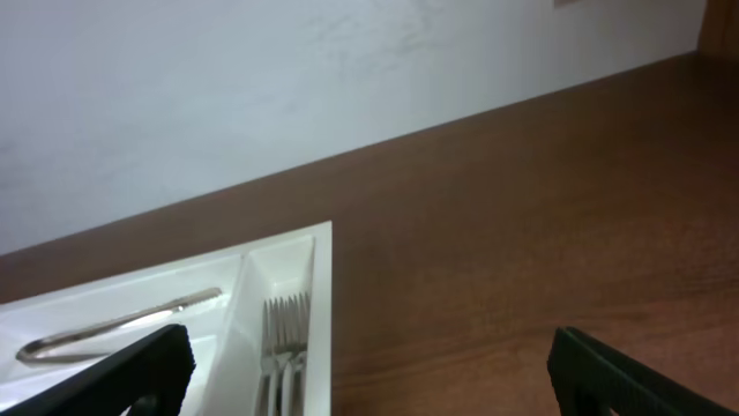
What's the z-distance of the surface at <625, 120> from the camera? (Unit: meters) The surface at <625, 120> sits about 0.492 meters away.
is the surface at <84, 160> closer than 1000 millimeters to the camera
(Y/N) Y.
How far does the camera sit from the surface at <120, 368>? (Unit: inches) About 2.8 inches from the camera.
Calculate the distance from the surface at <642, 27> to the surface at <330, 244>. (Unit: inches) My estimate is 23.3 inches.
